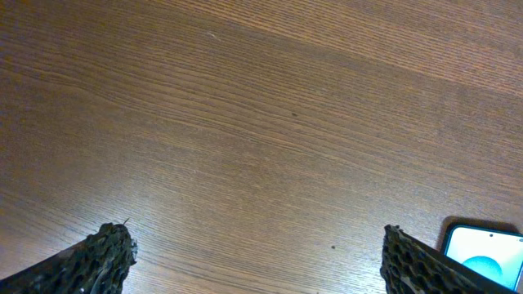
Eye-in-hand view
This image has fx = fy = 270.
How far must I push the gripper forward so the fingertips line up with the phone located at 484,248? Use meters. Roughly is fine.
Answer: around 0.12 meters
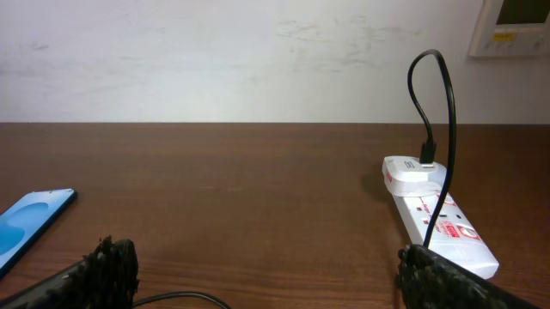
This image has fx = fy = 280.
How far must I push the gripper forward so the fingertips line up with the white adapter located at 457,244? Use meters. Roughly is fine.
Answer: around 0.15 meters
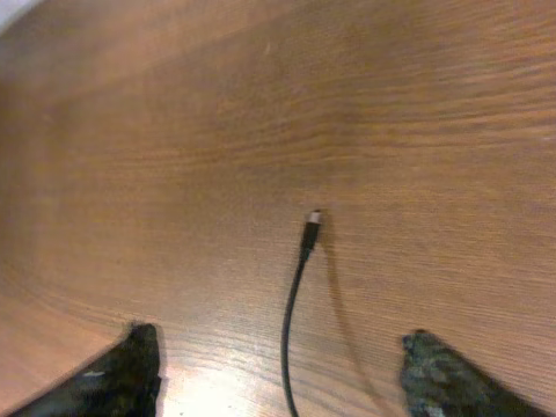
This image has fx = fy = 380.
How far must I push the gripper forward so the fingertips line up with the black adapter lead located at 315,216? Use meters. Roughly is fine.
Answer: around 0.15 meters
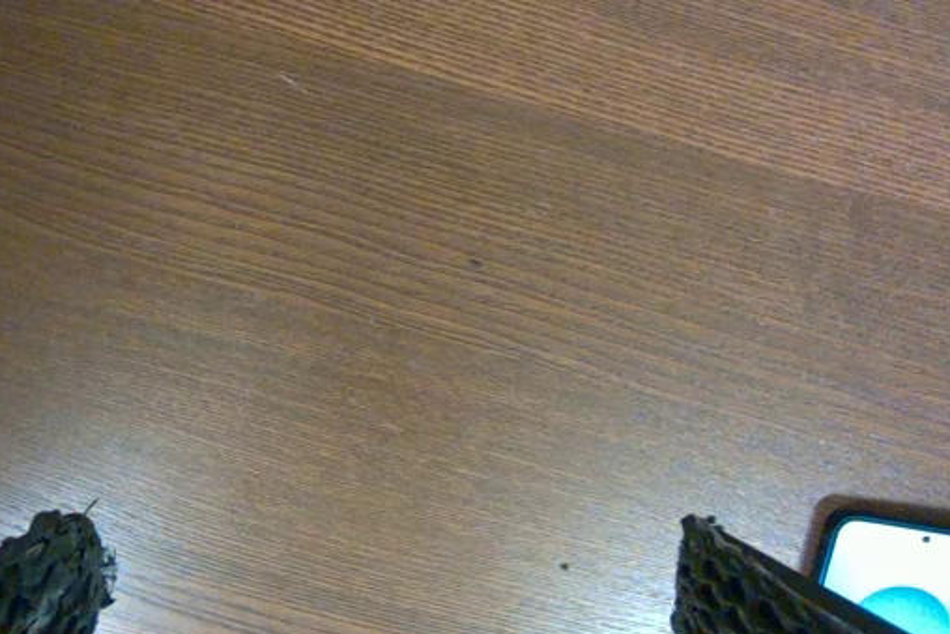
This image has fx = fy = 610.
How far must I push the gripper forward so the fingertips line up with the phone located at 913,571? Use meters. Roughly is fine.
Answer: around 0.12 meters
